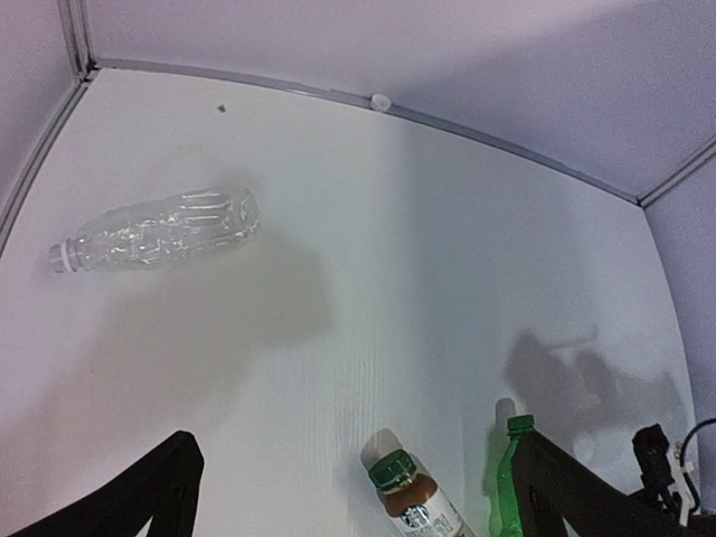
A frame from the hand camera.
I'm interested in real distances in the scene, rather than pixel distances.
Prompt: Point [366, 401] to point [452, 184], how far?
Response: roughly 12.6 inches

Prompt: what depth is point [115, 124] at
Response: It's 15.6 inches away.

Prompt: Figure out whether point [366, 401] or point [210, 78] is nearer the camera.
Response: Point [366, 401] sits closer.

